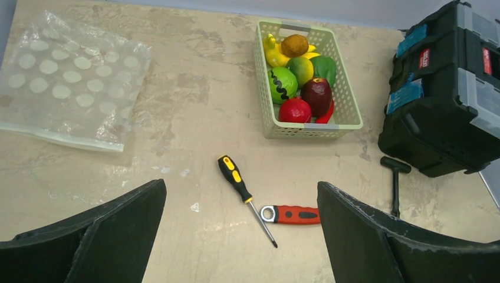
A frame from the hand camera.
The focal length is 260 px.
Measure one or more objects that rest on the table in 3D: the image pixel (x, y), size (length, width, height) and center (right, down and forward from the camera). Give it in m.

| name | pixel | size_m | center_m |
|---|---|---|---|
| yellow black screwdriver | [229, 170] | [0.196, 0.027, 0.031] | [-0.001, 0.113, 0.483] |

